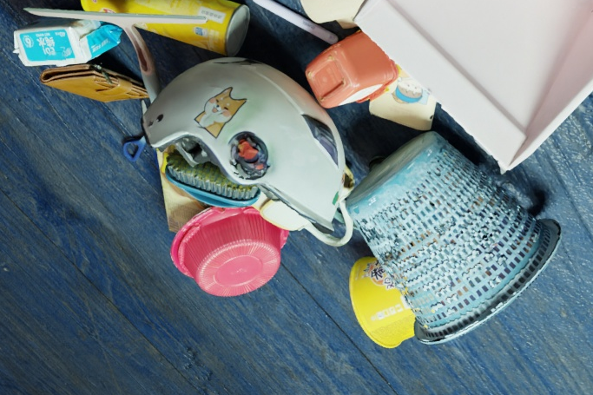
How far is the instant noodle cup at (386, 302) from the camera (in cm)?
116.1
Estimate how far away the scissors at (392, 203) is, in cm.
113.3
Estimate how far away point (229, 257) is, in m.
1.214
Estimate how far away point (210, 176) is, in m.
1.109
